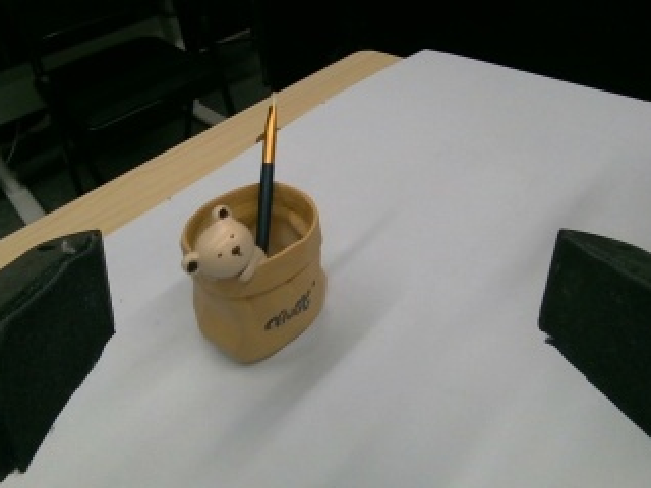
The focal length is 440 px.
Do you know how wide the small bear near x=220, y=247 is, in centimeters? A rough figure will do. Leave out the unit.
3
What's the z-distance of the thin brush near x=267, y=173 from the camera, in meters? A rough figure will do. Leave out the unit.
0.26
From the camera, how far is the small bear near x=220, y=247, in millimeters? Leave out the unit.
200
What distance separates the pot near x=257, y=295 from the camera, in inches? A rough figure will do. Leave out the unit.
9
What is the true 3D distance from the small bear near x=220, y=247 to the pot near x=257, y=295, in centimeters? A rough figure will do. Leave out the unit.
4
